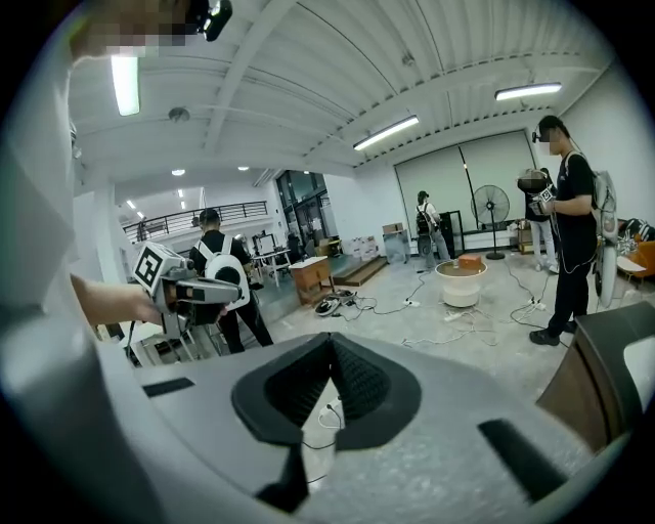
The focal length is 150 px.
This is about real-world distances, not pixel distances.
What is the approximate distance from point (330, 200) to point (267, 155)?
10.899 feet

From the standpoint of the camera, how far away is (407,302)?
1963 millimetres

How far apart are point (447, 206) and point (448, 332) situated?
11.106 feet

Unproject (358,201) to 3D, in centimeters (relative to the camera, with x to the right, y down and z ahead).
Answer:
(93.5, -185.7, 474.8)

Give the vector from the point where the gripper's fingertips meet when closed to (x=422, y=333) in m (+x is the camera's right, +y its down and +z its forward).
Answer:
(0.958, 0.715, 1.250)

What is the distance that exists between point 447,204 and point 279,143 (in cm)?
402.4

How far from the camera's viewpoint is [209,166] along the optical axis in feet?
6.022

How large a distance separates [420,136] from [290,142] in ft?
10.113

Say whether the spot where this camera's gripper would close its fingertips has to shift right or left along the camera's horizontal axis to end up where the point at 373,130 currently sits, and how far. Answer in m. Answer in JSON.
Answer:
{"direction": "right", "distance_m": 0.856}

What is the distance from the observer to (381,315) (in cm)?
190.7

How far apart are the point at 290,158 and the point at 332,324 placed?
3.143 metres

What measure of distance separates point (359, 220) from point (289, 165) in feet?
9.495

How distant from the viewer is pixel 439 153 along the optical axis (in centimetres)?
289.9

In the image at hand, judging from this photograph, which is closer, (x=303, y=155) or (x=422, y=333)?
(x=422, y=333)

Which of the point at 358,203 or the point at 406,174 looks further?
the point at 358,203

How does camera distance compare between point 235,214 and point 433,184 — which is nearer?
point 433,184

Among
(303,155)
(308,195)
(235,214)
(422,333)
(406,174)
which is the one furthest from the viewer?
(235,214)

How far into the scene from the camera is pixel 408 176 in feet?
11.966

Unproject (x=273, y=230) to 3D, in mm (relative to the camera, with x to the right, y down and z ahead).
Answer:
(-3358, -1673, 8863)

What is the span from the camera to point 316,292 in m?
2.979

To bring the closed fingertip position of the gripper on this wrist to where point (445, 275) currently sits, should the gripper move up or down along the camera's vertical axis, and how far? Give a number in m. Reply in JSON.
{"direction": "down", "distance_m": 0.138}

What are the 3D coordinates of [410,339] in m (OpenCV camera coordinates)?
(0.813, 0.809, 1.337)

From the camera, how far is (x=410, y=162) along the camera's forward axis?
3.472 metres

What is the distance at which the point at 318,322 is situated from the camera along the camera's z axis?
2.140 metres

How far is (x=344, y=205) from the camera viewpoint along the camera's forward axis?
5.145 meters

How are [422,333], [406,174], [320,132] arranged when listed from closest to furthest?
1. [422,333]
2. [320,132]
3. [406,174]

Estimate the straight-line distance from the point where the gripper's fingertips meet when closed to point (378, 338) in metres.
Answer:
1.700
